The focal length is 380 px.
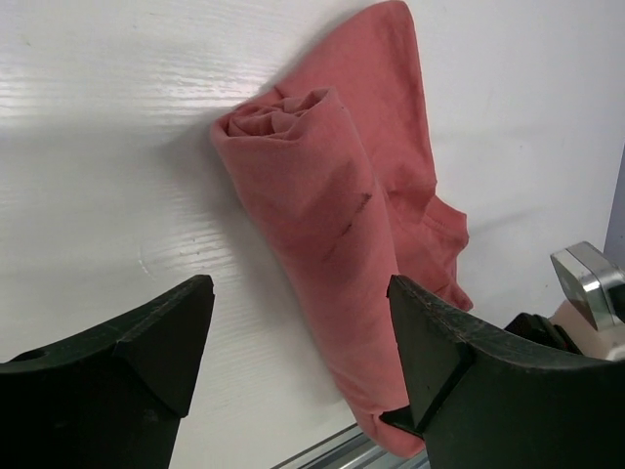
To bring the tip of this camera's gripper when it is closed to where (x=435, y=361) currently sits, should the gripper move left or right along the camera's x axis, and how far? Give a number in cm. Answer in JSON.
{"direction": "right", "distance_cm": 3.6}

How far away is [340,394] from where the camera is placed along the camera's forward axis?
0.325 meters

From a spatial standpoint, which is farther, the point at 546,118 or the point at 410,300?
the point at 546,118

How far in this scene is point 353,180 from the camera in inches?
7.88

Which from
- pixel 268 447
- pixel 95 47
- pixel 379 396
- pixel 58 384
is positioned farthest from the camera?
pixel 268 447

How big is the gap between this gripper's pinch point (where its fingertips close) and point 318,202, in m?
0.064

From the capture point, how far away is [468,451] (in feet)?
0.257

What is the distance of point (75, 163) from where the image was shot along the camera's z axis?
182 millimetres

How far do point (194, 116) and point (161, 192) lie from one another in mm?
45

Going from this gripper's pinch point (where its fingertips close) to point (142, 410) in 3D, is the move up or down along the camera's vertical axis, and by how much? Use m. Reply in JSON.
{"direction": "down", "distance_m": 0.024}

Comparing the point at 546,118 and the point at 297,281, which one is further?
the point at 546,118

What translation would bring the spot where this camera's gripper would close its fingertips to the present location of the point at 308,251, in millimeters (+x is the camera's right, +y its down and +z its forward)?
(2, -10, 70)

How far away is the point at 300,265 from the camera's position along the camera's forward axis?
0.227 meters

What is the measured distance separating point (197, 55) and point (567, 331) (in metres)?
0.279

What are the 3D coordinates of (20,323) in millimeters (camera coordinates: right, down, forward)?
(-141, 40, 181)

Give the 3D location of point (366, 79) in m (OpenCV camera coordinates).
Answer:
(0.033, -0.104, 0.247)

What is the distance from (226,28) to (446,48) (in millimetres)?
187

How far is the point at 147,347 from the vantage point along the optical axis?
0.304 feet

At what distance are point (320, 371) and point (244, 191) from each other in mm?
172

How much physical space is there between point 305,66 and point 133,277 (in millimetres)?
155

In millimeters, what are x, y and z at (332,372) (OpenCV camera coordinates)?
(13, 101, 291)

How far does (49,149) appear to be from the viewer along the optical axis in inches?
6.89

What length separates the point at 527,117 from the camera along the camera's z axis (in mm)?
392

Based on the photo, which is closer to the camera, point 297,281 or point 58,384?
point 58,384

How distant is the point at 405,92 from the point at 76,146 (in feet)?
0.670

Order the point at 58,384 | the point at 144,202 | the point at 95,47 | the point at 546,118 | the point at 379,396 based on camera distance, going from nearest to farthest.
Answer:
the point at 58,384 < the point at 95,47 < the point at 144,202 < the point at 379,396 < the point at 546,118

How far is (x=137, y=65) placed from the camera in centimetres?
18.7
